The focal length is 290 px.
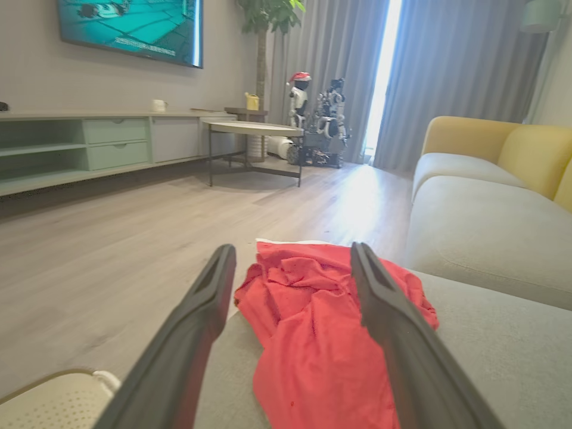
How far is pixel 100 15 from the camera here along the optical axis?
179.0 cm

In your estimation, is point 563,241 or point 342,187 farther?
point 342,187

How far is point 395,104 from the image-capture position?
3461 millimetres

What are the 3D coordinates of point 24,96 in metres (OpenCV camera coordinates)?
(-1.420, -0.642, 1.566)

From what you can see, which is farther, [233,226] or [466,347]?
[233,226]

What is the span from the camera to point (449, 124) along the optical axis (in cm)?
261.6

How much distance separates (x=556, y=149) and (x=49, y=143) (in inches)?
104.90

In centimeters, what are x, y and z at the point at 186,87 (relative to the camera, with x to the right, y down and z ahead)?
(-88.7, -112.5, 263.5)

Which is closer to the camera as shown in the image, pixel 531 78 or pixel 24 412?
pixel 24 412

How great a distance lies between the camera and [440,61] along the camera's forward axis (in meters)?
3.18

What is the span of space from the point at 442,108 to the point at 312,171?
167.8cm

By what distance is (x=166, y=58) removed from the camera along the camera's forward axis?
230.3 centimetres

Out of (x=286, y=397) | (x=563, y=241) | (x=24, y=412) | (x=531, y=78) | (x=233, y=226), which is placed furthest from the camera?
(x=531, y=78)

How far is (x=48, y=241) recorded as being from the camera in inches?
48.80

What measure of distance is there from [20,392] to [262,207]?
1491mm

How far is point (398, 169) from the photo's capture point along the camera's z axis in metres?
3.61

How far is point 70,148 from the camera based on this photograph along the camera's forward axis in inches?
61.65

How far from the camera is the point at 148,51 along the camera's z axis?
214.9 centimetres

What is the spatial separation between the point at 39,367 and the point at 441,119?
312.7 cm

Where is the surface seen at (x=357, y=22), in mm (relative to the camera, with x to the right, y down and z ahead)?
(825, -2231, 3413)

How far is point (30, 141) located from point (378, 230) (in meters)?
1.98

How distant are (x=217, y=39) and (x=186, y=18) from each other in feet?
1.66

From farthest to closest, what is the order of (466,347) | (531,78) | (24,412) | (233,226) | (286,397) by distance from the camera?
(531,78) → (233,226) → (24,412) → (466,347) → (286,397)
